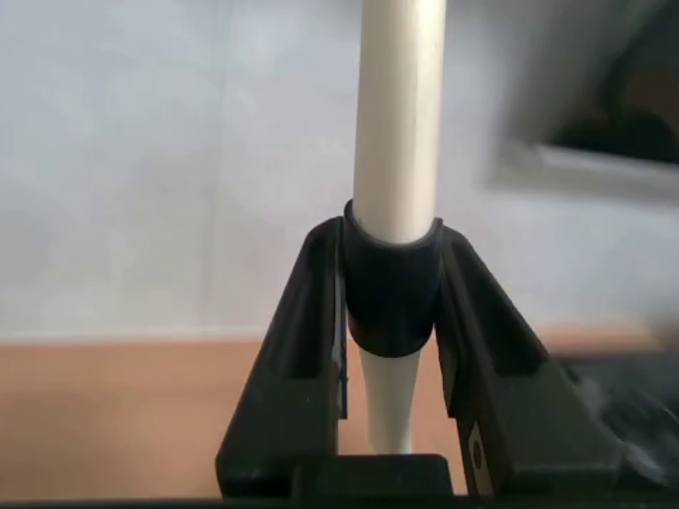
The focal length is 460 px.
Tell me the distance from the viewpoint to pixel x=201, y=335. (in millimetres) No need to be exact.
772 mm
Tell me the distance from the viewpoint to pixel x=45, y=180. (in millimetres) No need to be exact.
620 mm
Tell me the distance from the viewpoint to pixel x=266, y=308. (in millimetres) No need to be exact.
817 mm
Tell me the distance from the viewpoint to pixel x=607, y=122. (in millimetres) No need to be exact.
714 mm
